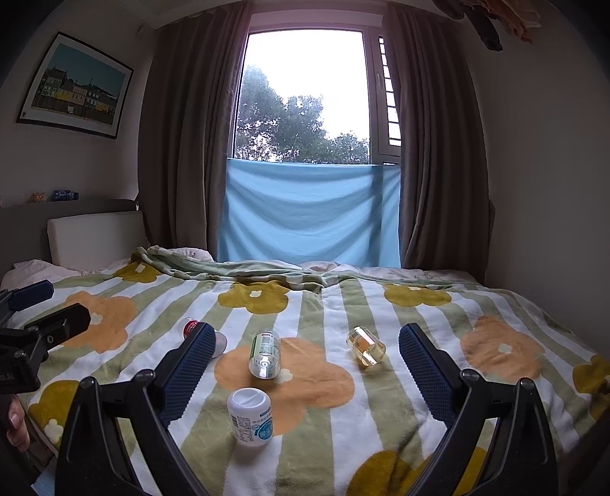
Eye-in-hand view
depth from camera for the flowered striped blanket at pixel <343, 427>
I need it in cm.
Roughly 28.2 cm.

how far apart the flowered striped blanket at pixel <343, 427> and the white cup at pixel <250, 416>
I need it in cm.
I get 14.2 cm.

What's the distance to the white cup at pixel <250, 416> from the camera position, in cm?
24.7 cm.

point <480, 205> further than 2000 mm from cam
no

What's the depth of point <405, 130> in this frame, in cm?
That's 106.2 cm.

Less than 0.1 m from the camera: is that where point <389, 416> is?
no

